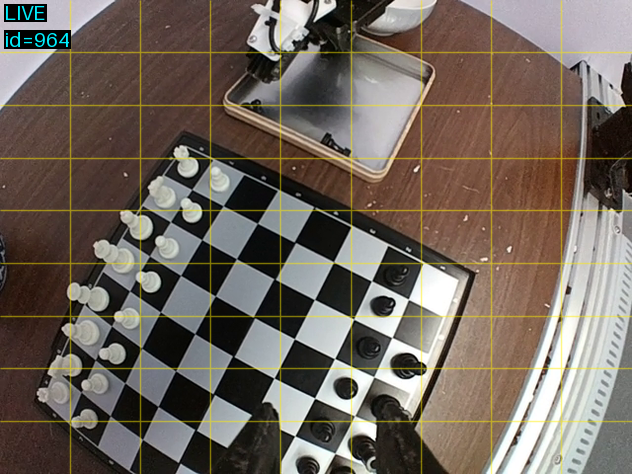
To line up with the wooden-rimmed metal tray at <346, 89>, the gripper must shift right.
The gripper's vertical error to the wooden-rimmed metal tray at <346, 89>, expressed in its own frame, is 0.104 m up.
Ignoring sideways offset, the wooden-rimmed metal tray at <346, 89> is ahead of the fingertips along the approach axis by 0.292 m.
